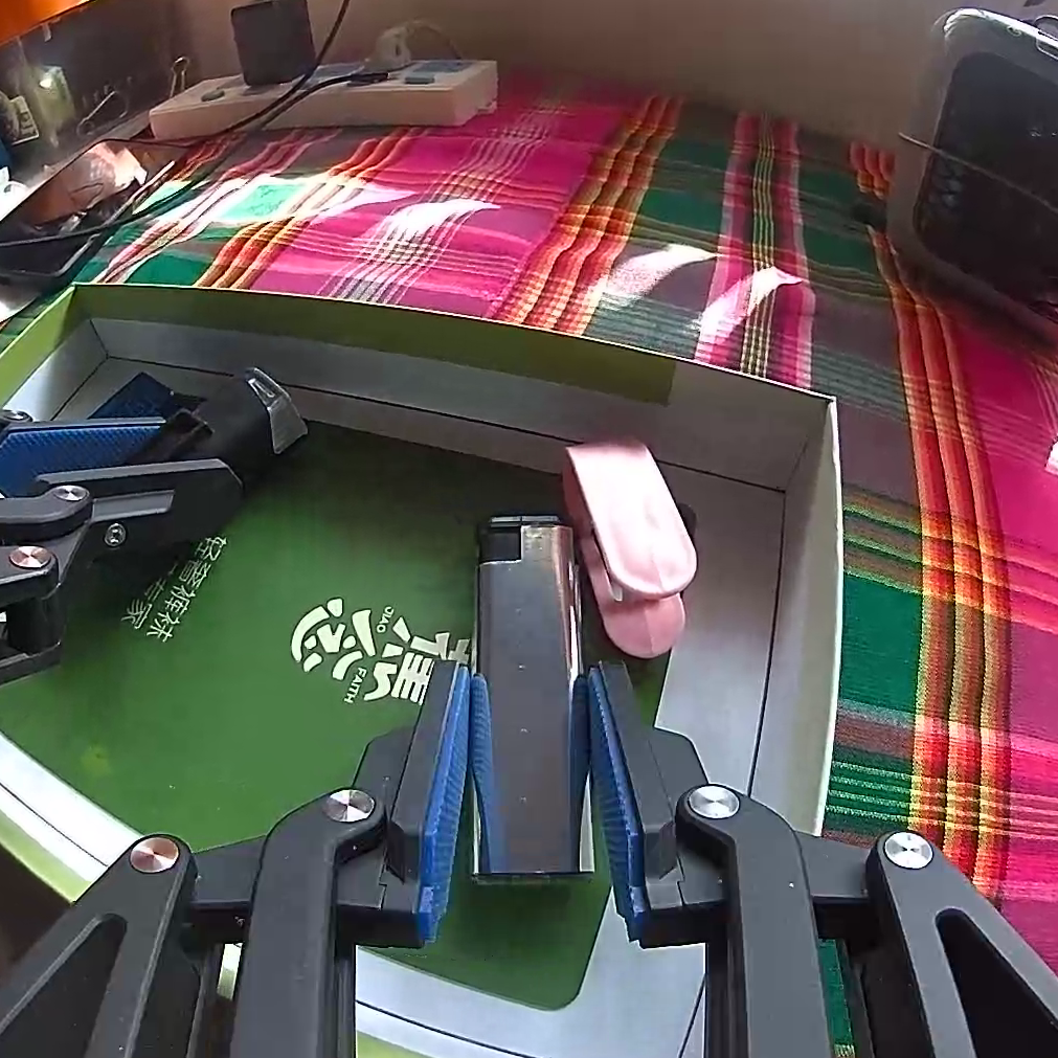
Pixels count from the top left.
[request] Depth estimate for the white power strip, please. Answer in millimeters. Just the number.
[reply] 310
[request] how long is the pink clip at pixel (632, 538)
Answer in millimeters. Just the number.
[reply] 47
